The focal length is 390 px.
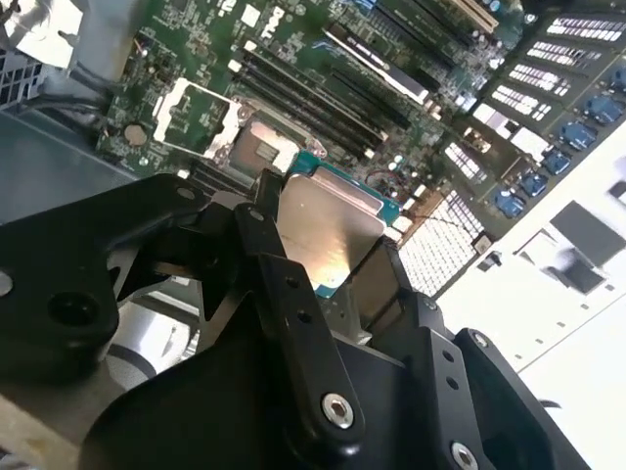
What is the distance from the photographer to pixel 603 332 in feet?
1.888

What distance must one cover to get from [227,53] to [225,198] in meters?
0.262

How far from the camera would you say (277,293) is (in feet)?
0.261

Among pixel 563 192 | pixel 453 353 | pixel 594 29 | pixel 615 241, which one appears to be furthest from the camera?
pixel 615 241

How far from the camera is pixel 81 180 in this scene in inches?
14.98

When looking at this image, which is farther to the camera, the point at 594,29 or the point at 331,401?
the point at 594,29

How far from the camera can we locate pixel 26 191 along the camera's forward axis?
1.247ft

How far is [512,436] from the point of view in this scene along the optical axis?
0.090m

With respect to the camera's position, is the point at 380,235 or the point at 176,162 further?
the point at 176,162

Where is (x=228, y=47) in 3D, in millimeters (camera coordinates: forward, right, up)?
(332, -72, 161)

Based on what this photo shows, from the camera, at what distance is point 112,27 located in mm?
334

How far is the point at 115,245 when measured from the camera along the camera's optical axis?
0.078 m

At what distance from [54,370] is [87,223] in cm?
3.2

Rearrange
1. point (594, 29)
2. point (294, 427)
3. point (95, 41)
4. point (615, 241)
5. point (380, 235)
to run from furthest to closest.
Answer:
point (95, 41) → point (615, 241) → point (594, 29) → point (380, 235) → point (294, 427)

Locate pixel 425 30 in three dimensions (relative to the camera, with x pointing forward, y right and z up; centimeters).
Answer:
(32.6, 9.7, 17.3)

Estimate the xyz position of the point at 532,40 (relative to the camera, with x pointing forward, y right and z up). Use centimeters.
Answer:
(32.7, 18.8, 16.6)

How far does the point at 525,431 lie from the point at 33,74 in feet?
1.410

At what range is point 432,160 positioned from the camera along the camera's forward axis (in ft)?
1.273

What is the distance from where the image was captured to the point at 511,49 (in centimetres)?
33.5

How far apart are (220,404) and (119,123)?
370 millimetres

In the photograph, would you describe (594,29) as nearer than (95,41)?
Yes

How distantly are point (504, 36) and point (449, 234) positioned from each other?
0.177m

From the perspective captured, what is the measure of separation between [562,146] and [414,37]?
15.4 cm
